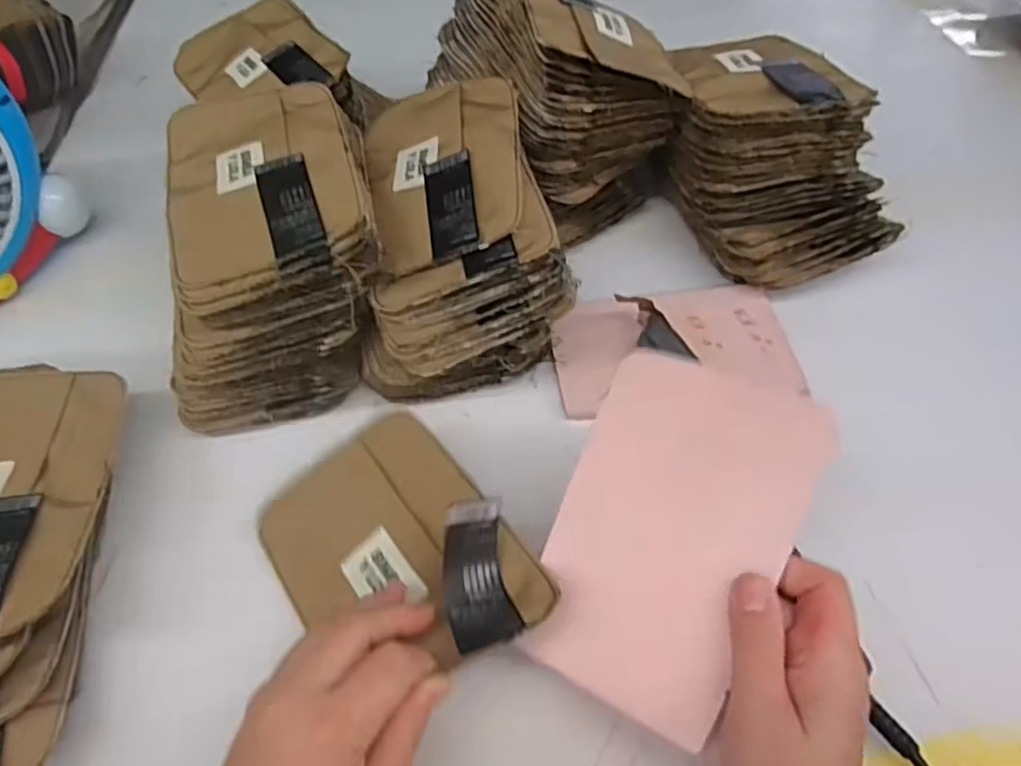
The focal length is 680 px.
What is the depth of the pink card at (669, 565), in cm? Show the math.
Opposite edges: (747, 379), (608, 704)
True size ≈ 18.3 cm
Size in pixels = √((747 − 608)² + (704 − 379)²) = 353 px
Distance = focal length × true size / size in pixels = 680 × 18.3 / 353 = 35.3 cm
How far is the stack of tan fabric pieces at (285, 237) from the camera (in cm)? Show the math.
Opposite edges: (267, 91), (276, 423)
True size ≈ 25.4 cm
Size in pixels = √((276 − 267)² + (423 − 91)²) = 332 px
Distance = focal length × true size / size in pixels = 680 × 25.4 / 332 = 52.0 cm
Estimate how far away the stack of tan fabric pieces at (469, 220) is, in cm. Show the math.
Opposite edges: (471, 80), (469, 391)
True size ≈ 24.1 cm
Size in pixels = √((471 − 469)² + (391 − 80)²) = 311 px
Distance = focal length × true size / size in pixels = 680 × 24.1 / 311 = 52.7 cm
